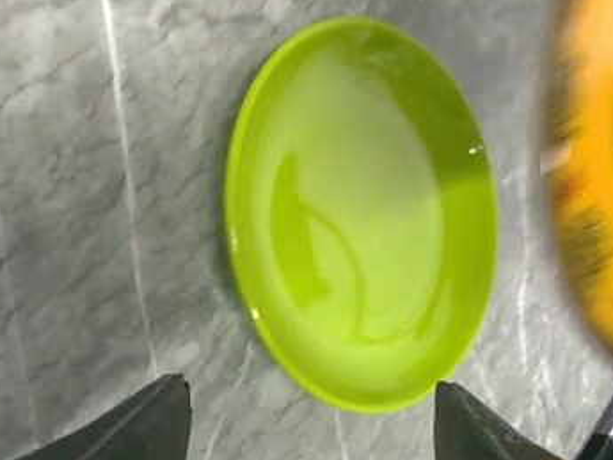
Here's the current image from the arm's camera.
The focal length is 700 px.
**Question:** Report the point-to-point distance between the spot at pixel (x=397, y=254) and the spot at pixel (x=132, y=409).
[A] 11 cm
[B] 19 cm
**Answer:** [B] 19 cm

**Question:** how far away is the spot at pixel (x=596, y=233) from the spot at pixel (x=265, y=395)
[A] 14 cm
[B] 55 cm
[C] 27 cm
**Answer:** [A] 14 cm

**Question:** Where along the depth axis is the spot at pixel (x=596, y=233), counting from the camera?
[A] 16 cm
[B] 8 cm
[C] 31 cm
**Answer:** [A] 16 cm

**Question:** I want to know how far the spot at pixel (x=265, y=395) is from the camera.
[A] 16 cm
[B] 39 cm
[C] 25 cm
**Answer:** [C] 25 cm

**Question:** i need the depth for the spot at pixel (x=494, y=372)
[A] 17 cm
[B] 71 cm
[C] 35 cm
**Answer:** [C] 35 cm

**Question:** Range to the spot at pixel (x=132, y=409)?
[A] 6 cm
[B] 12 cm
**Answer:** [B] 12 cm

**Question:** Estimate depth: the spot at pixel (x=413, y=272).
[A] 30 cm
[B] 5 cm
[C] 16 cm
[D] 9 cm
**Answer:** [A] 30 cm

